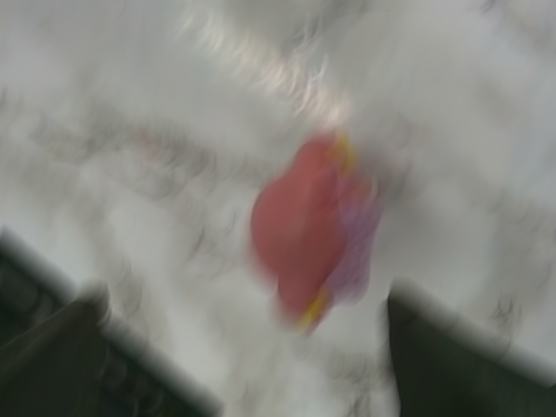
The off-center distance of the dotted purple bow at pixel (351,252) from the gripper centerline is 3cm right.
